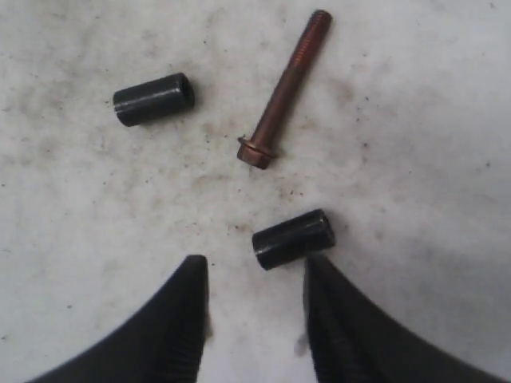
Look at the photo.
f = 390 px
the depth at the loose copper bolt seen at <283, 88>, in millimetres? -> Looks like 173 millimetres.
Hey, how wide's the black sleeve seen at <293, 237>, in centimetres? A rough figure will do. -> Just about 2 centimetres.
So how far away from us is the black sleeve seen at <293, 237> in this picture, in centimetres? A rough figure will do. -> 17 centimetres from the camera.
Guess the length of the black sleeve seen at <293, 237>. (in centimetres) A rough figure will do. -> Looks like 4 centimetres.
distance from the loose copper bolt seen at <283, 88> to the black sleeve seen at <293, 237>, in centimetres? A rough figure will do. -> About 7 centimetres apart.
